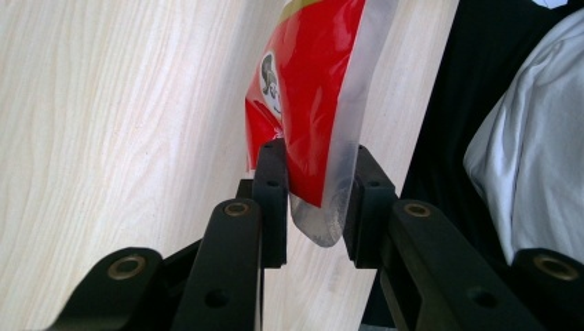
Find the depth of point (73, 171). 11.5 inches
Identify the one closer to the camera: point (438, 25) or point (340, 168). Point (340, 168)
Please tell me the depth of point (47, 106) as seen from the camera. 11.5 inches
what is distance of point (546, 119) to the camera 11.8 inches
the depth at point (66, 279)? 11.5 inches
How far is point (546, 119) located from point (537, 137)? 0.7 inches
